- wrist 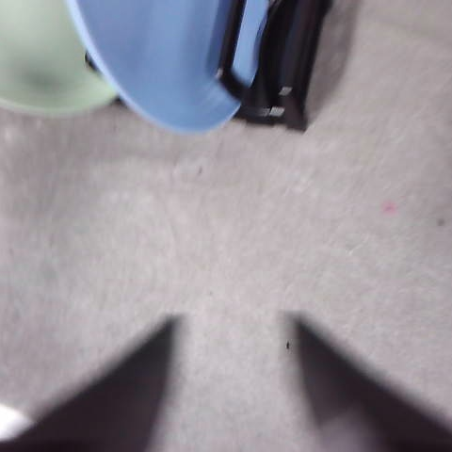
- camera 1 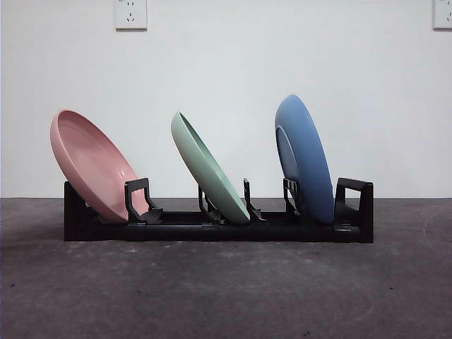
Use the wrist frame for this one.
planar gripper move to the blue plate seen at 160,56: Left by 1.8 inches, up by 2.9 inches
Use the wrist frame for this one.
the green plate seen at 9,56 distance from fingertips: 12.7 inches
